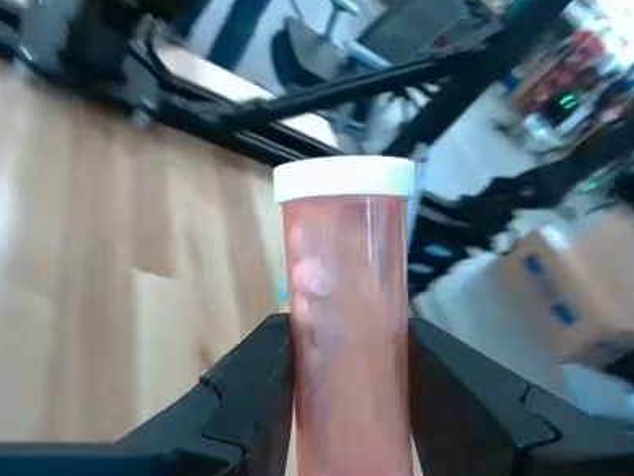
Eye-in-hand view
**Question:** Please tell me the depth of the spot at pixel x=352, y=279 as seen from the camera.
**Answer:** 9.3 centimeters

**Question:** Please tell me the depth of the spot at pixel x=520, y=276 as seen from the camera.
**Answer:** 334.6 centimeters

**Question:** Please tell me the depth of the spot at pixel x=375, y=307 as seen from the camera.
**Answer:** 9.4 centimeters

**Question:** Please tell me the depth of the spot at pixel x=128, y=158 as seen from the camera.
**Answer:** 47.4 centimeters

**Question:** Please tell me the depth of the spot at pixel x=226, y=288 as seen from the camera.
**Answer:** 43.9 centimeters

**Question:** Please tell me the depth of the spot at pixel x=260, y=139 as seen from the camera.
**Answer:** 60.8 centimeters

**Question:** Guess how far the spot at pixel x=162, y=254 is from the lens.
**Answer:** 42.1 centimeters

